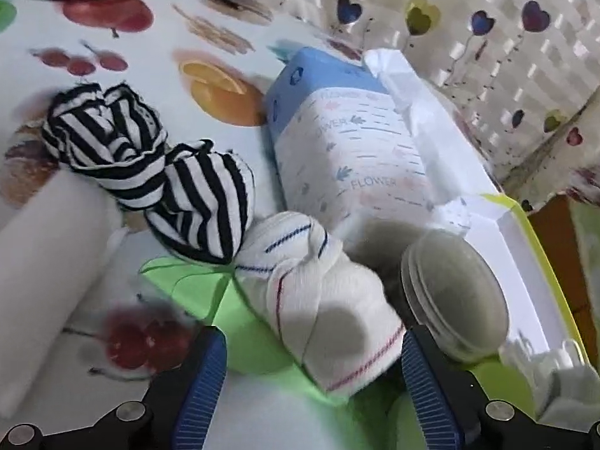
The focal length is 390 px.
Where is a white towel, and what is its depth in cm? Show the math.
Location: (325, 304)
Edge pixels: (258, 223), (382, 372)
Size in the image = √((382 - 258)² + (372 - 223)²) = 194 px
Physical size ≈ 7.6 cm
Depth = focal length · physical size / size in the image = 390 · 7.6 / 194 = 15.3 cm
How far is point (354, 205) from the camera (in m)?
0.174
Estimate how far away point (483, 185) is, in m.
0.197
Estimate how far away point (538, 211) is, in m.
0.943
